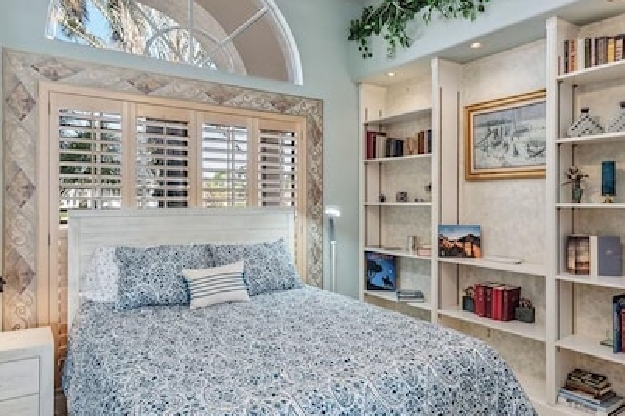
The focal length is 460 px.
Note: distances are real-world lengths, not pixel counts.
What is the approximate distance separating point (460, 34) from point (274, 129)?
1620 millimetres

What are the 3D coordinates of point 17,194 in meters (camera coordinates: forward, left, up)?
(2.95, 1.75, 0.08)

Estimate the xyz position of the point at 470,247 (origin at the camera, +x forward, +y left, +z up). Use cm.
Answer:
(339, -120, -30)

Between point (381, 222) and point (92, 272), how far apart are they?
2487 mm

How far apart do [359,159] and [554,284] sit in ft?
7.06

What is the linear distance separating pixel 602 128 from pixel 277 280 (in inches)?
91.8

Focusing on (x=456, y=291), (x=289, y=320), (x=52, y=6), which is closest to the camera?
(x=289, y=320)

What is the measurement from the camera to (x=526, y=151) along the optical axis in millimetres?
3175

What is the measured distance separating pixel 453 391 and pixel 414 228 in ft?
7.79

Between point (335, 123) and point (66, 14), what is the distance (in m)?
2.13

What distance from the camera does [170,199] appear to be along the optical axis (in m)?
3.41

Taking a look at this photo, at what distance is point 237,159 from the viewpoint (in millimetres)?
3685

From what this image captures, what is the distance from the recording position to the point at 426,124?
404 centimetres

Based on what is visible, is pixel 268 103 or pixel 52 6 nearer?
pixel 52 6

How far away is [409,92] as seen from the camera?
168 inches

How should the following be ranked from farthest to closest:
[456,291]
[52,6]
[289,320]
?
[456,291]
[52,6]
[289,320]

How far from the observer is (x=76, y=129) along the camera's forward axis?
10.3 feet

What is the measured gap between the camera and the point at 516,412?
1974 mm

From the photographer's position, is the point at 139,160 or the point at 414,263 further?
the point at 414,263

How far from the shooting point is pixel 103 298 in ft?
9.90

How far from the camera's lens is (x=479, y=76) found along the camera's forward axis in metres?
3.57

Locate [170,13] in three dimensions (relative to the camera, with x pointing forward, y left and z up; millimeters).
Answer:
(3549, 1037, 1446)

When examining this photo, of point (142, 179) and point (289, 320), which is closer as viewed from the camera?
point (289, 320)
